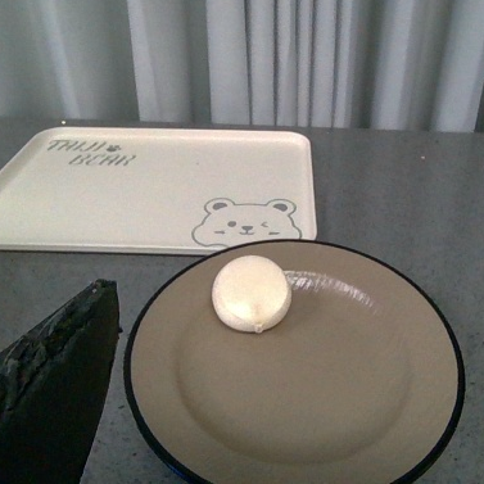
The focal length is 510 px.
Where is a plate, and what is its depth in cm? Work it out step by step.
Pixel: (344, 393)
Edges: (125, 360), (461, 363)
Apparent size = √((461 - 125)² + (363 - 360)²) = 336 px
True size ≈ 22.1 cm
Distance from the camera = focal length · true size / apparent size = 510 · 22.1 / 336 = 33.5 cm
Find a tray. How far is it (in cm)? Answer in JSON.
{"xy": [176, 191], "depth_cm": 59.7}
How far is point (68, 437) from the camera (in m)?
0.08
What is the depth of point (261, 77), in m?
0.72
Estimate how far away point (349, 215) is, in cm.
55.8
